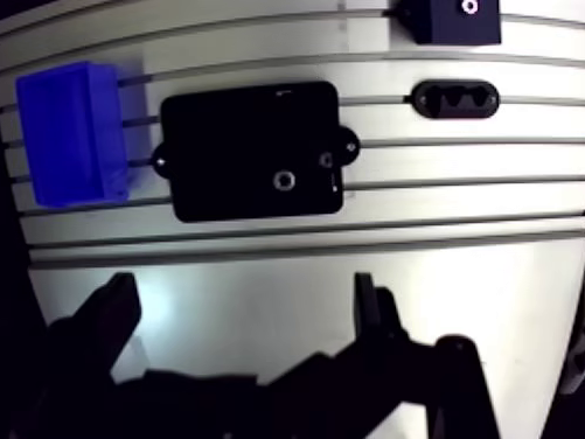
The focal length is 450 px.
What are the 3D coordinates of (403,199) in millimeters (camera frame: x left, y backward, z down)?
(-131, -521, -25)

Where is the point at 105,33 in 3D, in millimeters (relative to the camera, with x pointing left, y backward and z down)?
(226, -470, -223)

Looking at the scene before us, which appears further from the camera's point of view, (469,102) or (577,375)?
(577,375)

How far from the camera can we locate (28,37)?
1.551 ft

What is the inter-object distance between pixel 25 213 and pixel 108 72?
0.251 metres

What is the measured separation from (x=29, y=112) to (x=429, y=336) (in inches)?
22.82

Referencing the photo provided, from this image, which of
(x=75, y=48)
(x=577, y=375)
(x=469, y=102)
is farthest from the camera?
(x=577, y=375)

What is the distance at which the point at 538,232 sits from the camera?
52.5 cm

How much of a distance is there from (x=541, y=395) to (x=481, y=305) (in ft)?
0.764

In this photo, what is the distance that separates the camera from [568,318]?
0.554 meters

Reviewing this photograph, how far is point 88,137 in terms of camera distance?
1.691 ft

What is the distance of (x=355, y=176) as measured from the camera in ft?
1.693

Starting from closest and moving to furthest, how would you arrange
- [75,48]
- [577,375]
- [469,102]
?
[469,102] → [75,48] → [577,375]

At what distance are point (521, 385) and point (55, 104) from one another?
0.775 m

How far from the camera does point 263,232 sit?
54.6cm

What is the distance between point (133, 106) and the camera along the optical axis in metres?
0.501

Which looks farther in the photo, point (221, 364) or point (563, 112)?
point (221, 364)

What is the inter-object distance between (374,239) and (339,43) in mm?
238

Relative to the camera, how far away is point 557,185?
0.501 meters

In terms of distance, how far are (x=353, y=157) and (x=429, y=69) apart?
0.440 feet

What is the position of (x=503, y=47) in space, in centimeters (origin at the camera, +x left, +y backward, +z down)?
(-24.2, -45.1, -20.3)

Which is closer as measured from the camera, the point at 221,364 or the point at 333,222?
the point at 333,222

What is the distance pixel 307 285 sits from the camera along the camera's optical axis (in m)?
0.557
